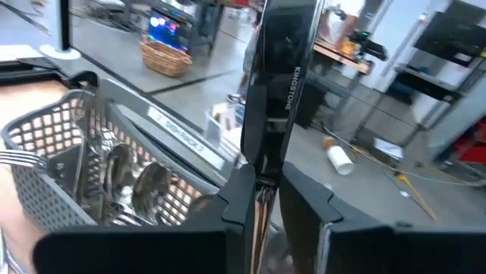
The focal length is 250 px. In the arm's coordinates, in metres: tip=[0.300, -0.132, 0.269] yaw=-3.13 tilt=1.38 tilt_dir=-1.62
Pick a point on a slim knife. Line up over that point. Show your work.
Slim knife: at (274, 90)
Going straight down, the gripper lands at: (266, 177)
Offset right in the image ≈ -0.010 m (measured in the arm's xy plane; from this camera angle, the point appears right of the landing spot)
Offset up in the image ≈ 0.007 m
Image right, in the arm's axes = (cos(yaw), sin(yaw)) = (cos(-3.13), sin(-3.13)) = (-1.000, -0.012)
Image up, in the arm's axes = (-sin(yaw), cos(yaw)) = (0.012, -1.000)
Move = offset right × image right + offset up × image up = -0.010 × (-1.000, -0.012) + 0.007 × (0.012, -1.000) = (0.010, -0.007) m
New position = tip + move = (0.300, -0.132) + (0.010, -0.007) = (0.310, -0.139) m
Distance to move = √(0.010² + (-0.007)²) = 0.012 m
Lined up to begin with (within 0.02 m)? 0.012 < 0.02, so yes
